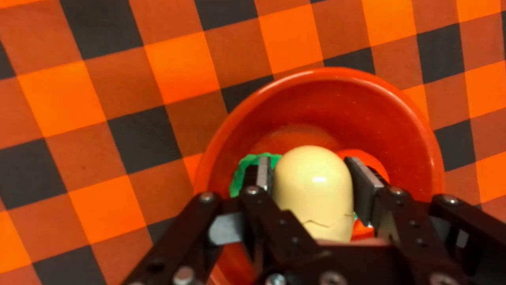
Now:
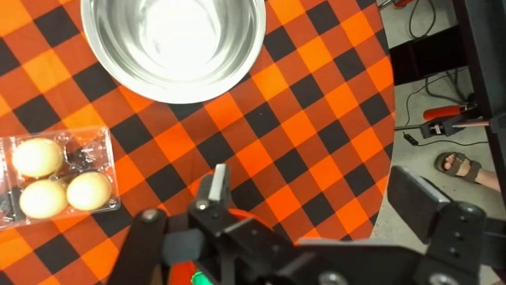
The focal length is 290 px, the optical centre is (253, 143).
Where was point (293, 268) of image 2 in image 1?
on the gripper
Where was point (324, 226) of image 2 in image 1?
[449, 175]
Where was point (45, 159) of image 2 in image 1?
out of view
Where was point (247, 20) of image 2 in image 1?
out of view
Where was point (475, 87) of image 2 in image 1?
out of view
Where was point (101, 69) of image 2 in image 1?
out of view
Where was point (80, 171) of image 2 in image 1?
out of view
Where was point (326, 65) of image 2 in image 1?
out of view
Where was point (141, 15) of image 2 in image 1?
out of view
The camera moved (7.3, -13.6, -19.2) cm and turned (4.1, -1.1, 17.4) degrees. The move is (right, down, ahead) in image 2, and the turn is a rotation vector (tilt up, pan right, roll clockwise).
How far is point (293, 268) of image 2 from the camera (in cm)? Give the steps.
Match in image 1: it moves with the camera, so can't triangulate
Depth ≈ 7.7 cm
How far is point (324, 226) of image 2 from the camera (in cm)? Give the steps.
Match in image 1: (449, 175)
Lens distortion: small
Corrected for the turn = (449, 175) rotated by (-4.1, 1.1, -17.4) degrees = (462, 134)
Parallax in x = 462 - 324 = 138 px
Pixels from centre = 462 - 253 = 209 px
Depth = (focal length × move right - pixels from centre × move ahead) / parallax = (290 × 7.3 - 209 × (-19.2)) / 138 = (2117 - (-4012.8)) / 138 = 6129.8 / 138 = 44.4 cm
